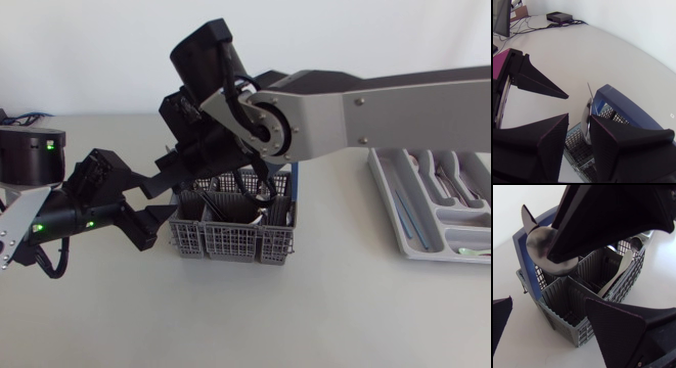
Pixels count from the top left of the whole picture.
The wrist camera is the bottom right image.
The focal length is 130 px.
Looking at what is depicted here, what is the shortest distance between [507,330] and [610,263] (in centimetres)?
27.0

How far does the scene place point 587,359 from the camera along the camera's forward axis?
0.654 feet

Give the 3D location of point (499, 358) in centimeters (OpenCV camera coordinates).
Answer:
(-16.2, 18.3, 18.0)

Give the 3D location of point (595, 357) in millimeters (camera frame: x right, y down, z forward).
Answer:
(32, 150, 202)

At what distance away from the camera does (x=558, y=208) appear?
0.094 meters

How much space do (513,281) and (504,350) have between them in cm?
21.9

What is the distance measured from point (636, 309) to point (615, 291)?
4.43 inches

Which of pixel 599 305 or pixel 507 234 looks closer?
pixel 599 305

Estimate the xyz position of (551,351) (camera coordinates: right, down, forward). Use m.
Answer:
(-0.054, 0.148, 0.208)

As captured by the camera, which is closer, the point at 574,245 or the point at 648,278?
the point at 574,245

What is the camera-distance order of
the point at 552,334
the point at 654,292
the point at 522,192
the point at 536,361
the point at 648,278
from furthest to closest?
the point at 522,192 → the point at 648,278 → the point at 654,292 → the point at 552,334 → the point at 536,361

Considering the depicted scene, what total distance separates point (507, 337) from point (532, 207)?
69.1cm

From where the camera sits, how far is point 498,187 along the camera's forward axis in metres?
0.391

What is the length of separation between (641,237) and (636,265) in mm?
304

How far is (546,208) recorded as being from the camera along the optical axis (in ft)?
2.296

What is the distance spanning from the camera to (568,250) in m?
0.076

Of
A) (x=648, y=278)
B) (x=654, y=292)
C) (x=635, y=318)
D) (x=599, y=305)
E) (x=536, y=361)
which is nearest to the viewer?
(x=635, y=318)

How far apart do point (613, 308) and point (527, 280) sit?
104mm

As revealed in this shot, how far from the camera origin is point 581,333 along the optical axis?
0.499ft

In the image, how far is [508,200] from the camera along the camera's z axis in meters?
0.470

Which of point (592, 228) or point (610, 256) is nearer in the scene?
point (592, 228)

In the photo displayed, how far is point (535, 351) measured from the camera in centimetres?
20.5

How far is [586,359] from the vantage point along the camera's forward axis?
20.0cm
